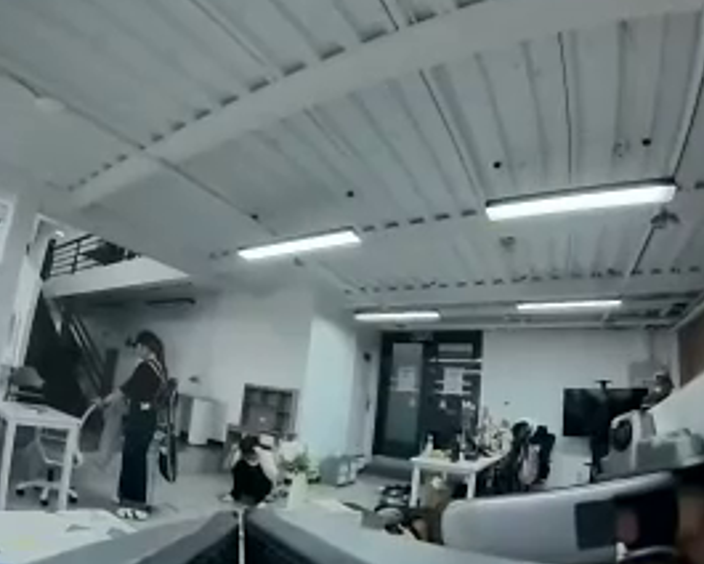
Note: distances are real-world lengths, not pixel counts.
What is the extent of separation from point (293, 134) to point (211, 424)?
4037 mm

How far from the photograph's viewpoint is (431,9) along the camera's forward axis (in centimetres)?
174.5

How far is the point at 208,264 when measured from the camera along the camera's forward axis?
4.710 metres

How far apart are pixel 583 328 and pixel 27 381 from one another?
759.6 centimetres

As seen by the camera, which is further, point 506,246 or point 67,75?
point 506,246

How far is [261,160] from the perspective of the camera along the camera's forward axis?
2930 millimetres

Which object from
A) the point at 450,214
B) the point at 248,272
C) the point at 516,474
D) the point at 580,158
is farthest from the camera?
the point at 248,272

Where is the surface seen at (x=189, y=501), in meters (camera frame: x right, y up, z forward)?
(-1.450, -2.115, 3.272)

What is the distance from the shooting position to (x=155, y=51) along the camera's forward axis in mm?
1855

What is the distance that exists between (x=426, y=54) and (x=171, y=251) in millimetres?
3599

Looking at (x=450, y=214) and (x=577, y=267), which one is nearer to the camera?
(x=450, y=214)

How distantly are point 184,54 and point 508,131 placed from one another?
1987 mm

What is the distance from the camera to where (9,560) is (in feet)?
1.417

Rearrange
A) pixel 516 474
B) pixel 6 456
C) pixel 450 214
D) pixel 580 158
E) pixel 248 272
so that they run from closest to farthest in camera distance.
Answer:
1. pixel 6 456
2. pixel 580 158
3. pixel 450 214
4. pixel 516 474
5. pixel 248 272

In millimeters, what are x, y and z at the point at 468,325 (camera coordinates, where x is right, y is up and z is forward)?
(1642, -596, 5757)

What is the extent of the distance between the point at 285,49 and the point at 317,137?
77.2cm

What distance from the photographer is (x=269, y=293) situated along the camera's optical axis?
522.0 centimetres

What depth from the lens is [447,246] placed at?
4.277 m

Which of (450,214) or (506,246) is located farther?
(506,246)

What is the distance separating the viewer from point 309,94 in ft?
6.820

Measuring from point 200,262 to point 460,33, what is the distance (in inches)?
150.75

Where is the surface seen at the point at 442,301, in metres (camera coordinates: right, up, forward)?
(1.170, -0.251, 5.348)

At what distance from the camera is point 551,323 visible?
5.795 meters
